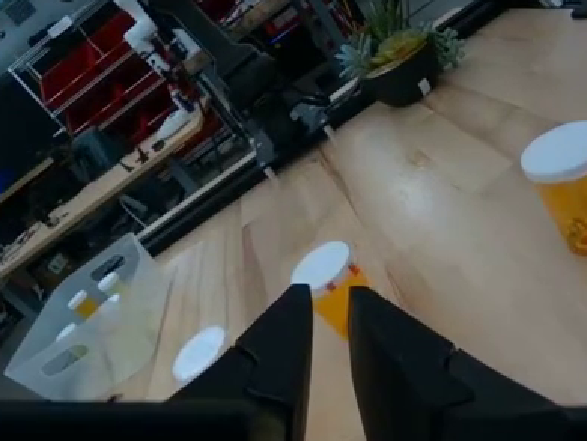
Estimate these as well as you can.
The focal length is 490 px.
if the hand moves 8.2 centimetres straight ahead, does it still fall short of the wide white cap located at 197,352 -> yep
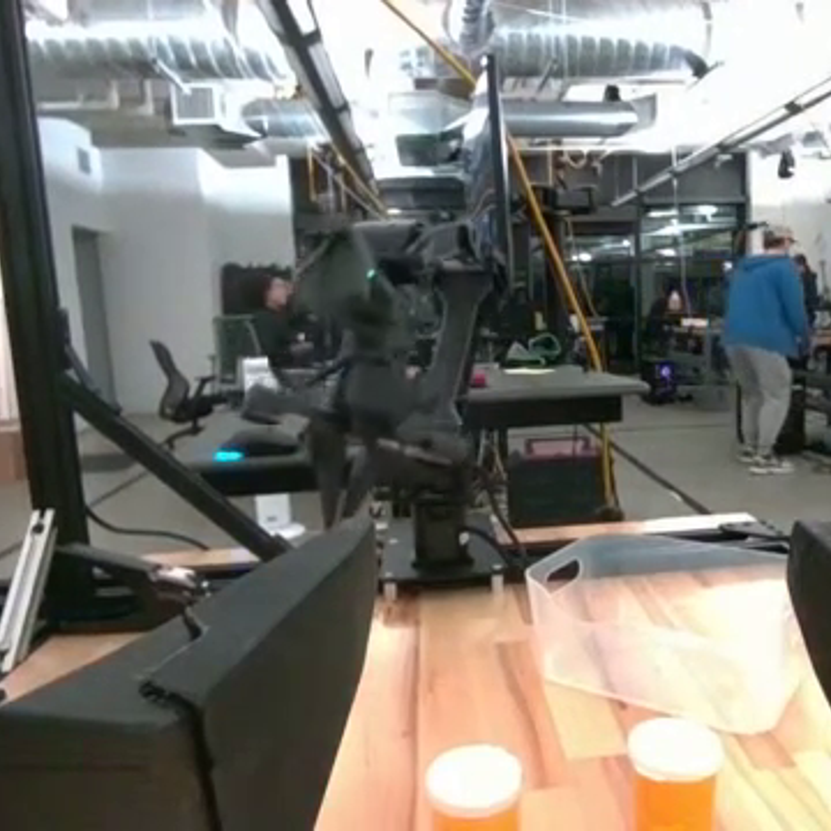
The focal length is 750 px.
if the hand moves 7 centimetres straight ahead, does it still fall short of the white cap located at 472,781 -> yep
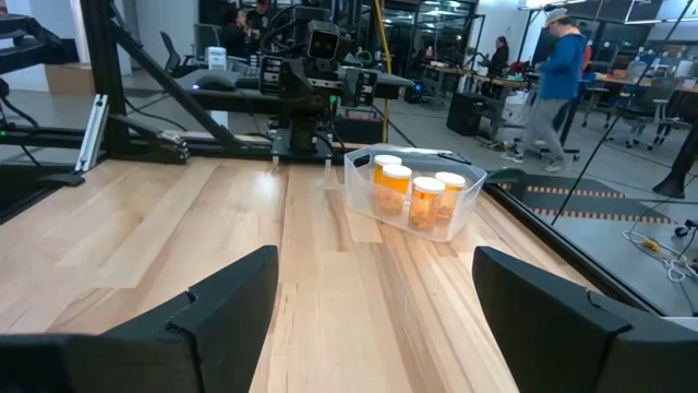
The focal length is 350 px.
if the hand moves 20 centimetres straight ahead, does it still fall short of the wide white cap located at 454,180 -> yep
